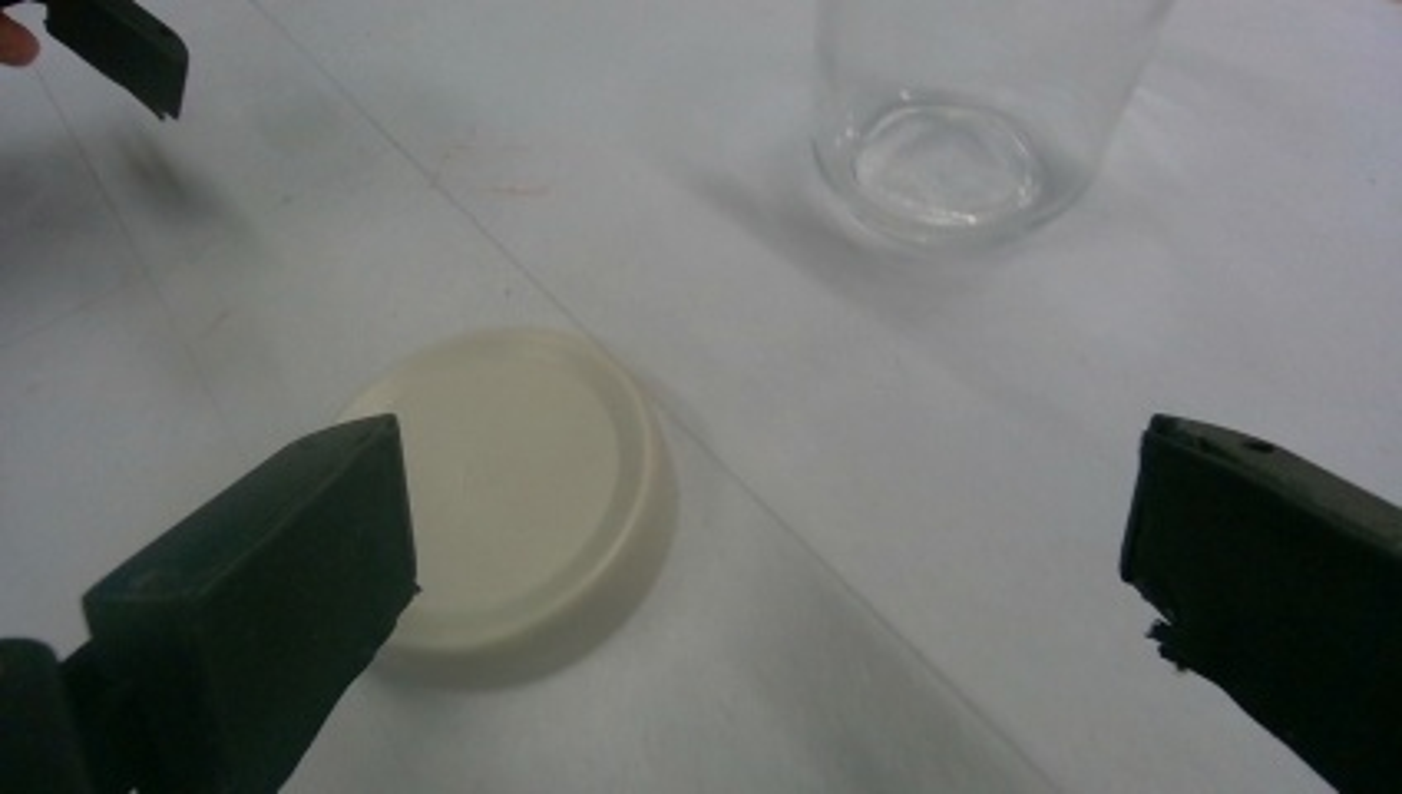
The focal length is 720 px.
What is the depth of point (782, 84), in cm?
26.4
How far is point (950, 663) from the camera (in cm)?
14.3
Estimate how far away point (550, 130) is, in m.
0.258
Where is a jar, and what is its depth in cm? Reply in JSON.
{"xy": [967, 137], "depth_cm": 23.9}
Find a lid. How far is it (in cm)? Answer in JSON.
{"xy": [514, 497], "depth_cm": 15.5}
